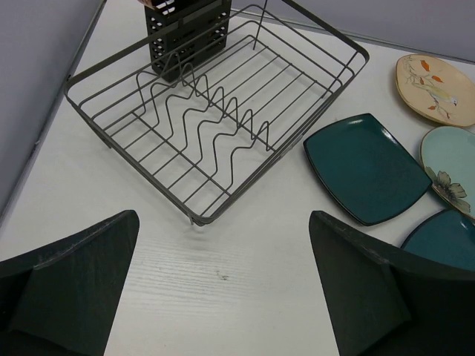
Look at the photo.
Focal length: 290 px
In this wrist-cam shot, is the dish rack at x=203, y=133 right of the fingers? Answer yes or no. no
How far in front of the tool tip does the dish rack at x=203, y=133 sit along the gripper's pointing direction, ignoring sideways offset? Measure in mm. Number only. 281
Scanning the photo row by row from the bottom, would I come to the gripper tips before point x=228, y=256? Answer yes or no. no
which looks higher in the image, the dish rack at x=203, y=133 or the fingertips the dish rack at x=203, y=133
